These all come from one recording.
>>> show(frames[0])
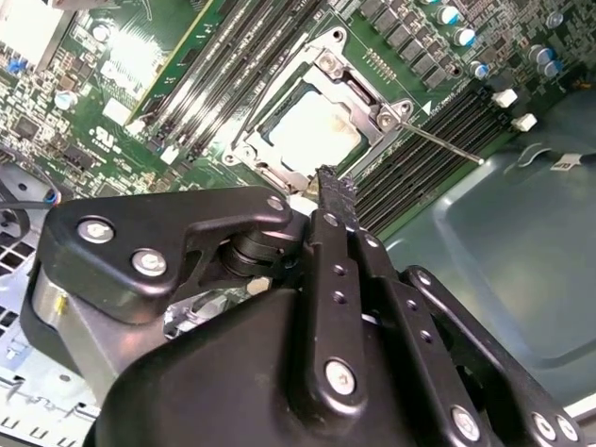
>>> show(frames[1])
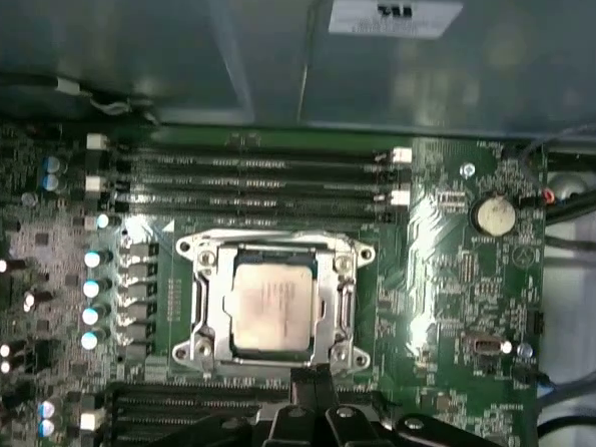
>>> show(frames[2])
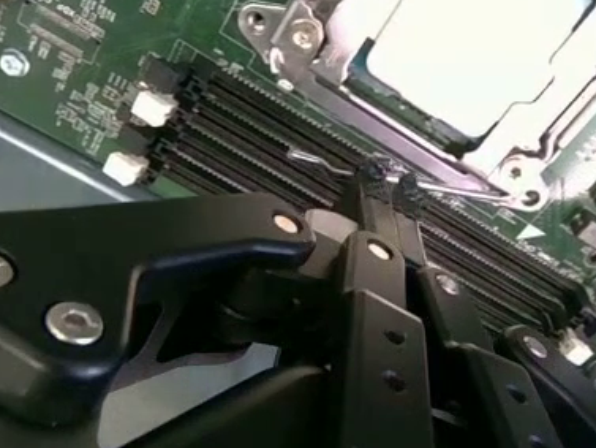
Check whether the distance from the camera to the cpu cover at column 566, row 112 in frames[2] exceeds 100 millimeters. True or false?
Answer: True
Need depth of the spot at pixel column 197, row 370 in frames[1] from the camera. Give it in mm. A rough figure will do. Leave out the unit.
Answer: 203
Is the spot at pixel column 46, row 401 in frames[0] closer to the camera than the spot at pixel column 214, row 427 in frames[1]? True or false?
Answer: False
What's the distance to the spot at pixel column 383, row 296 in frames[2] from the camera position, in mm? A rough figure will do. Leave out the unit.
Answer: 104
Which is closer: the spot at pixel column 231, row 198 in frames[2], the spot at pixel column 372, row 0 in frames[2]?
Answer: spot at pixel column 231, row 198 in frames[2]
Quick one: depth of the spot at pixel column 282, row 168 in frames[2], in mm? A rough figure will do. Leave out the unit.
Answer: 186
